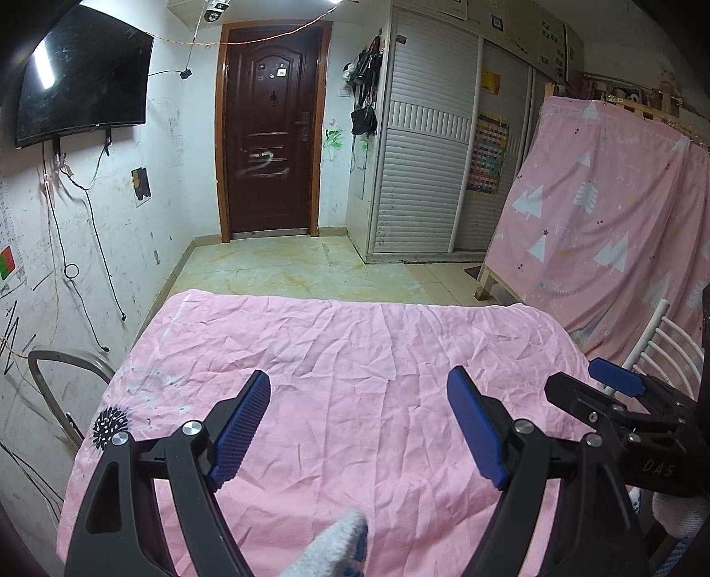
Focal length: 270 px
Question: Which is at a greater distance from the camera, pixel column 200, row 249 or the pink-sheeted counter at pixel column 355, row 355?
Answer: Probably pixel column 200, row 249.

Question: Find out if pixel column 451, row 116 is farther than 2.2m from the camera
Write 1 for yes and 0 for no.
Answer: 0

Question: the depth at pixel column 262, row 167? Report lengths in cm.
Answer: I'd say 205.3cm.

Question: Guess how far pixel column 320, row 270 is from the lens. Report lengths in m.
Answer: Depth: 1.963m.

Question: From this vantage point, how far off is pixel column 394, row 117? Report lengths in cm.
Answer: Around 148.7cm.

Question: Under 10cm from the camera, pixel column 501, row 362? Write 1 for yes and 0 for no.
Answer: 0

